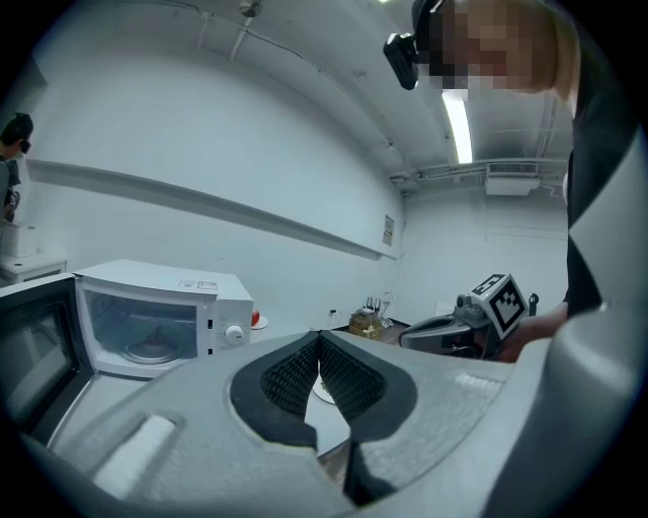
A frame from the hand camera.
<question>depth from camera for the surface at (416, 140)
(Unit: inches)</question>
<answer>Approximately 75.3 in.</answer>
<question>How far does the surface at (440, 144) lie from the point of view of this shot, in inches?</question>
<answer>Approximately 70.6 in.</answer>
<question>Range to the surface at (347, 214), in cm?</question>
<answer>Approximately 202.7 cm.</answer>
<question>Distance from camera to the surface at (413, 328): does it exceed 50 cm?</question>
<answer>No.</answer>
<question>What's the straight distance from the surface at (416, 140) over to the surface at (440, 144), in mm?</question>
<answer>Approximately 425 mm.</answer>
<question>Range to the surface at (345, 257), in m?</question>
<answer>Approximately 2.286 m.</answer>
